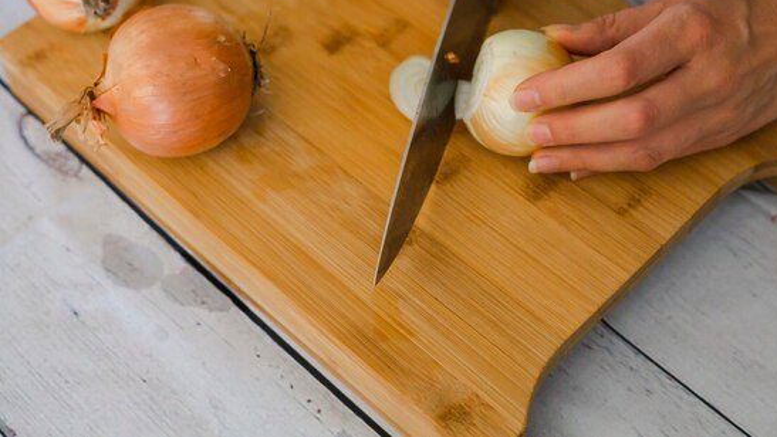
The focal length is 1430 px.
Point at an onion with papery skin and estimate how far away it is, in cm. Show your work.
Position in the image: (169, 84)
Edges: (47, 126), (254, 53)
Size in the image = √((254 - 47)² + (126 - 53)²) = 219 px
True size ≈ 10.5 cm
Distance = focal length · true size / size in the image = 1430 · 10.5 / 219 = 68.6 cm
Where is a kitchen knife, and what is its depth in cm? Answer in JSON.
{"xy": [439, 101], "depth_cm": 69.7}
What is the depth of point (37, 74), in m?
0.729
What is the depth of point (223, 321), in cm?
69.5
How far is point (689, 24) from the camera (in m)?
0.679
